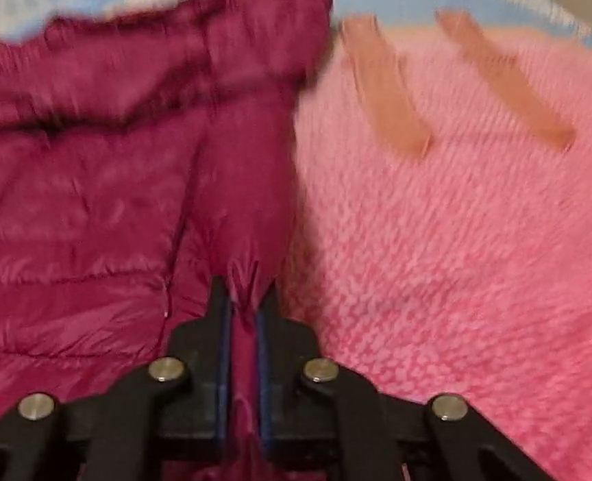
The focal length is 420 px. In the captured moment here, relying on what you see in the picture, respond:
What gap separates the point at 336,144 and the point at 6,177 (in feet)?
0.80

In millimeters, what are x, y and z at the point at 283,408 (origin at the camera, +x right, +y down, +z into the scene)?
(-2, 31, 72)

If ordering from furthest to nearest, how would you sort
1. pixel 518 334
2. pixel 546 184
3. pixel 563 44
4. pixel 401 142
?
pixel 563 44 > pixel 401 142 > pixel 546 184 > pixel 518 334

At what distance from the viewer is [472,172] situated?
26.0 centimetres

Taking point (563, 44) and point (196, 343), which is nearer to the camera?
point (196, 343)

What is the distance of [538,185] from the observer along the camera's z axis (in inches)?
9.69

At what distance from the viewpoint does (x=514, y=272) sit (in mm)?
208

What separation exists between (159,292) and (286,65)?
0.22 meters

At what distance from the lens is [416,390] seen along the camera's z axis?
0.18m

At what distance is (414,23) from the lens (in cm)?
43.2

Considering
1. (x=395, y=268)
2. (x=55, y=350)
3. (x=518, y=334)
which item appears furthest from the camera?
(x=395, y=268)

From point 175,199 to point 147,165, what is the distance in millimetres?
43

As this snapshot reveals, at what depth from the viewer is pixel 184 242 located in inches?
7.89

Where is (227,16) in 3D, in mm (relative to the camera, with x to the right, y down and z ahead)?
(-61, -210, 352)

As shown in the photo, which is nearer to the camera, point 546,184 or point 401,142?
point 546,184

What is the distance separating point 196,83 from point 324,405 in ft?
0.94

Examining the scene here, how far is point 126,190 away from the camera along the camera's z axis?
9.16 inches

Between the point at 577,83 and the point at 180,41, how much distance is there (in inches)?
15.44

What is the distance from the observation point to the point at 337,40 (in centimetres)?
41.5

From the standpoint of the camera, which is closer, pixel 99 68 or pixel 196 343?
pixel 196 343

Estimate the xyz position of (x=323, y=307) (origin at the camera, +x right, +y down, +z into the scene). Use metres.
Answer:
(0.014, 0.033, 0.206)

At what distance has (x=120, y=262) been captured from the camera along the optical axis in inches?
7.67

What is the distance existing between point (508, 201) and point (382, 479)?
0.750ft
